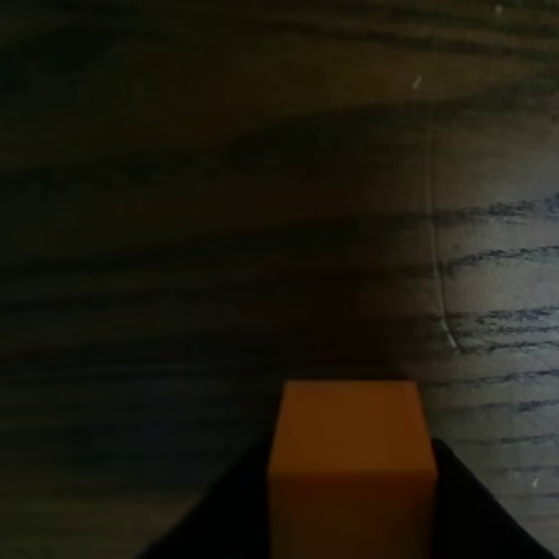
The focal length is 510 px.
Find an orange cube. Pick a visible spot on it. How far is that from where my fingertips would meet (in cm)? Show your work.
Where the fingertips would meet: at (344, 467), depth ≈ 9.6 cm
Orange cube: at (351, 468), depth ≈ 7.3 cm
Forward = object depth − fingertip depth = 7.3 − 9.6 = -2.3 cm
Right of the fingertips ≈ 0.1 cm
Down from the fingertips ≈ -0.8 cm
Distance = √(forward² + right² + down²) = √((-2.3)² + 0.1² + (-0.8)²) = 2.4 cm
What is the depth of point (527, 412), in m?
0.102
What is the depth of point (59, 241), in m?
0.090
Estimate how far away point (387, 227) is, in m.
0.089
